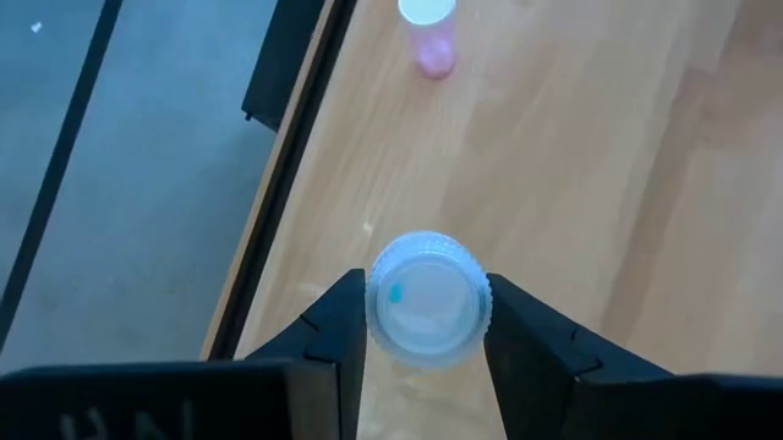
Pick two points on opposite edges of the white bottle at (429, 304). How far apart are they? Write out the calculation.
Real size ≈ 3.4 cm
Edges: (429, 231), (429, 367)
Apparent size = 367 - 231 = 136 px
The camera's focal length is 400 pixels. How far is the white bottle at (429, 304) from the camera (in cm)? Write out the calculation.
Distance = focal length * real size / apparent size = 400 * 3.4 / 136 = 10.0 cm
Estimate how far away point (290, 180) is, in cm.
26.3
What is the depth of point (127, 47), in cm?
139.8
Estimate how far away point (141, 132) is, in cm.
135.3
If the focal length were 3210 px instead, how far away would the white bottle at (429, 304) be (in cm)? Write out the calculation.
Distance = focal length * real size / apparent size = 3210 * 3.4 / 136 = 80.2 cm
